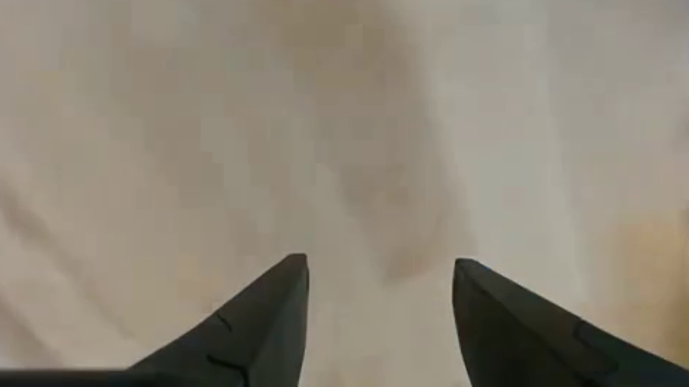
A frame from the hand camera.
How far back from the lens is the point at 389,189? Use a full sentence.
Seen from the camera, the point at 389,189 lies at a depth of 0.208 m.
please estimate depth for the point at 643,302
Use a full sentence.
The depth of the point at 643,302 is 0.240 m.
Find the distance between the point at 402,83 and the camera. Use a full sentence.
Seen from the camera, the point at 402,83 lies at a depth of 0.185 m.
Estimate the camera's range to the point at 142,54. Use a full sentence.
Along the camera's viewing axis, the point at 142,54 is 0.179 m out.
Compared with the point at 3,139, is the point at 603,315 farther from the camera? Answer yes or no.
yes
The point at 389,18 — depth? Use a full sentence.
The point at 389,18 lies at roughly 0.173 m from the camera.
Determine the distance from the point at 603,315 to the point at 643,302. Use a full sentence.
The direct distance between the point at 603,315 and the point at 643,302 works out to 0.021 m.
